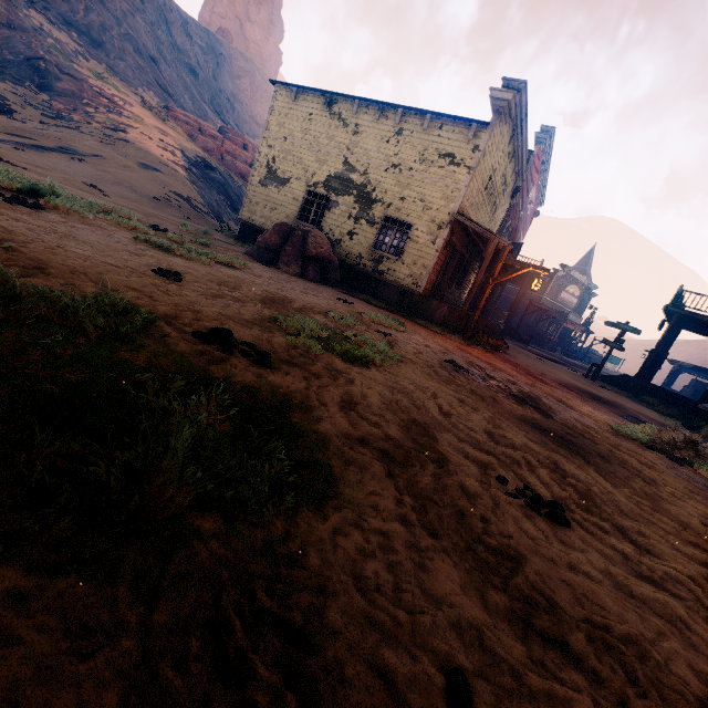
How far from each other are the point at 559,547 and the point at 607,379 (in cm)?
2358

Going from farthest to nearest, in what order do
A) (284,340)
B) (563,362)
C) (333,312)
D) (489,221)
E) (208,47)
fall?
(208,47), (563,362), (489,221), (333,312), (284,340)

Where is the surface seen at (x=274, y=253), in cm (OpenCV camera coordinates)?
(-284, -359, 1271)

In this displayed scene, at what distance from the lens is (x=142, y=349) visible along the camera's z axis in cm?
258

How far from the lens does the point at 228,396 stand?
2.54 metres

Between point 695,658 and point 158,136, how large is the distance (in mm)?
34453

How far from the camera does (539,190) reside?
1208 inches

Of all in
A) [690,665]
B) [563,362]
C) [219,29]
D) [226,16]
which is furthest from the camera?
[226,16]

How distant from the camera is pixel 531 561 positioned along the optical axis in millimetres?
2080

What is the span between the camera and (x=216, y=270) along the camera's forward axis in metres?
7.57

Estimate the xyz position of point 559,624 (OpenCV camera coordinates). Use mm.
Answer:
(965, 1271, 1664)

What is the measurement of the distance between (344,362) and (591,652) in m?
3.52

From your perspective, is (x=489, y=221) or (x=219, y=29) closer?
(x=489, y=221)

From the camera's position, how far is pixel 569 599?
191 centimetres

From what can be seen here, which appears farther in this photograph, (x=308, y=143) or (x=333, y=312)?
(x=308, y=143)

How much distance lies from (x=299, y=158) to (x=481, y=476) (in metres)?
16.5

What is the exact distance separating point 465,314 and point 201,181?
2355cm

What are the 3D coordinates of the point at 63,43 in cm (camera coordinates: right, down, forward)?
(-2312, -2471, 2819)

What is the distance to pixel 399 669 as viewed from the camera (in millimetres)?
1217

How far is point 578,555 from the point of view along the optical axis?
2.27m

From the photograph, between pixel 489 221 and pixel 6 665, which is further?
pixel 489 221

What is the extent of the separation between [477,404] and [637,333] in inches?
702

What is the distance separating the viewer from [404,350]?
23.1 feet
